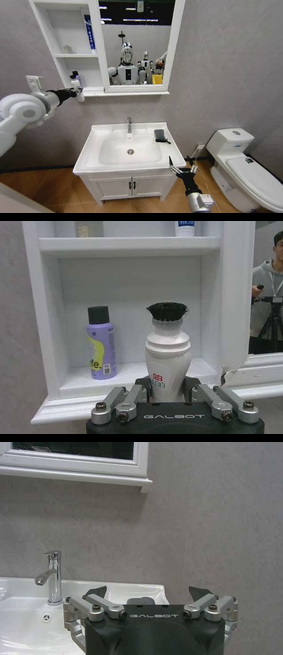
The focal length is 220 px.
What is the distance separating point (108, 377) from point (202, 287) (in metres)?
0.235

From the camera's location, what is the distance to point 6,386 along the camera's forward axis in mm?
427

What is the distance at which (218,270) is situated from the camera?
1.081ft

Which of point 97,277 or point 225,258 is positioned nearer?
point 225,258

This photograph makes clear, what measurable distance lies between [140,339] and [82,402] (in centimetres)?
15.3

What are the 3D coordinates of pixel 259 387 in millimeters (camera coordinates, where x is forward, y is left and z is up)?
(354, -198, -101)

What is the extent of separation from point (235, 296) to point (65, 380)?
300 millimetres

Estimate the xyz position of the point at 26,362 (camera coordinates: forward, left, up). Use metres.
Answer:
(0.420, 0.215, -0.065)

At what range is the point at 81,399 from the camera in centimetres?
33.8

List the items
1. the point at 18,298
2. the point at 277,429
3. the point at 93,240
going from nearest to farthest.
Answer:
1. the point at 93,240
2. the point at 18,298
3. the point at 277,429

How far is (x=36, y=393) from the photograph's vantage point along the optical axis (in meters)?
0.431

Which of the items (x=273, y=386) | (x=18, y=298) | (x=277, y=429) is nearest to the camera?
(x=273, y=386)

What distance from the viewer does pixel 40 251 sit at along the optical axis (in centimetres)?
30.1

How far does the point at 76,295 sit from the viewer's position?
0.397 meters

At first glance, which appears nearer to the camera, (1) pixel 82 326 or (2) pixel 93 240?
(2) pixel 93 240

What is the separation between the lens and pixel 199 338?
0.434 meters

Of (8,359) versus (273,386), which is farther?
(8,359)

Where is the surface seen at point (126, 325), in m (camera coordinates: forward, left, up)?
(0.417, 0.027, 0.003)

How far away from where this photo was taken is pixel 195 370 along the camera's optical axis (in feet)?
1.266

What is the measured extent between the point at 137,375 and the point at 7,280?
0.276 metres

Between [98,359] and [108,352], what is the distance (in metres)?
0.018

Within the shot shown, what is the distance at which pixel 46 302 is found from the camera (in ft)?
1.030

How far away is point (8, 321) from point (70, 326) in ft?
0.359
